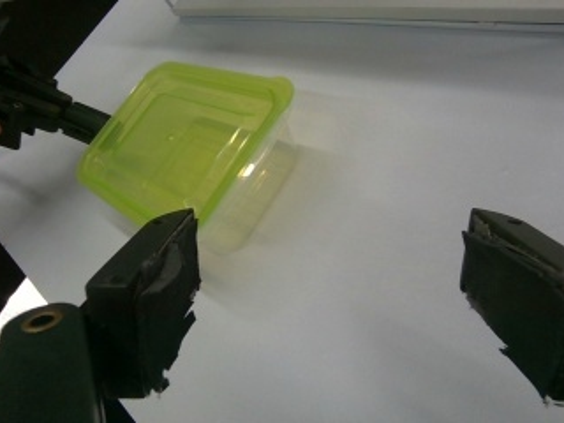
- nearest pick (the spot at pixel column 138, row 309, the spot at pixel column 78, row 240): the spot at pixel column 138, row 309
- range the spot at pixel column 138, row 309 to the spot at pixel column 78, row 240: 296 mm
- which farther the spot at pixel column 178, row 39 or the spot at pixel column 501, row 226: the spot at pixel column 178, row 39
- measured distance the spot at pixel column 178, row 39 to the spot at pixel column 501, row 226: 406 mm
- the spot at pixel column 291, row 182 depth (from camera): 245 mm
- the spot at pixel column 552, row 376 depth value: 67 mm
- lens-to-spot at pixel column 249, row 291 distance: 222 mm
